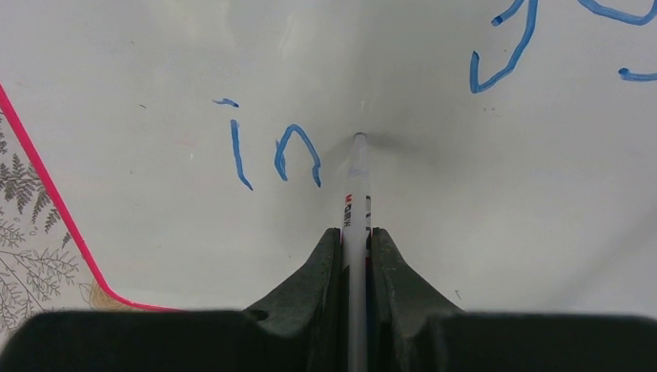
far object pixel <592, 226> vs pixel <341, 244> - Pixel <592, 226>.
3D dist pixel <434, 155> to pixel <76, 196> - 19 cm.
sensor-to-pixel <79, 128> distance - 20 cm.
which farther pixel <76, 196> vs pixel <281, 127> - Pixel <76, 196>.
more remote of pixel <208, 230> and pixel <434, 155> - Pixel <208, 230>.
